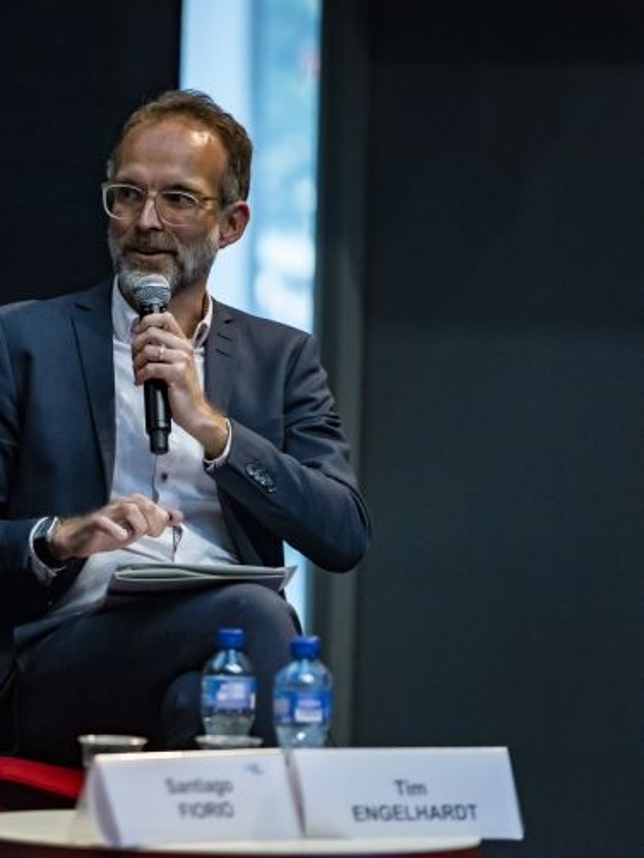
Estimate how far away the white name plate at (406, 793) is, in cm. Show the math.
Edges: (296, 793), (516, 793)
Actual size ≈ 27.0 cm
Size in pixels = 516 - 296 = 220 px
Focal length ≈ 4530 px
Depth = focal length × actual size / size in pixels = 4530 × 27.0 / 220 = 556.0 cm
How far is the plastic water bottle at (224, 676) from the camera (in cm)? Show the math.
Edges: (228, 628), (228, 736)
Actual size ≈ 15.9 cm
Size in pixels = 736 - 628 = 108 px
Depth = focal length × actual size / size in pixels = 4530 × 15.9 / 108 = 666.9 cm
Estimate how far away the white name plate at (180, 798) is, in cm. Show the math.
Edges: (84, 798), (291, 787)
Actual size ≈ 24.3 cm
Size in pixels = √((291 - 84)² + (798 - 787)²) = 207 px
Depth = focal length × actual size / size in pixels = 4530 × 24.3 / 207 = 531.8 cm
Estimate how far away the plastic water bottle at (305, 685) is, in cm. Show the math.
Edges: (302, 635), (301, 748)
Actual size ≈ 15.6 cm
Size in pixels = √((302 - 301)² + (748 - 635)²) = 113 px
Depth = focal length × actual size / size in pixels = 4530 × 15.6 / 113 = 625.4 cm
